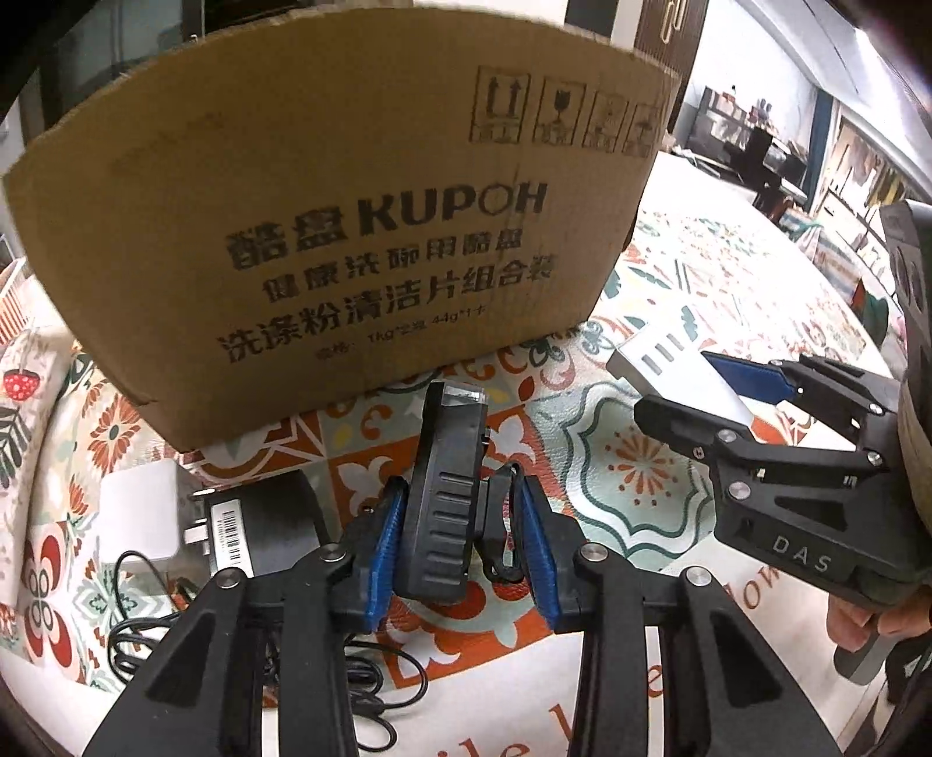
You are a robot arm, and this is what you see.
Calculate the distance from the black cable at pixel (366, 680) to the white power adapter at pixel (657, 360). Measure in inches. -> 7.0 in
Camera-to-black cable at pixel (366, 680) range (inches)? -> 3.7 in
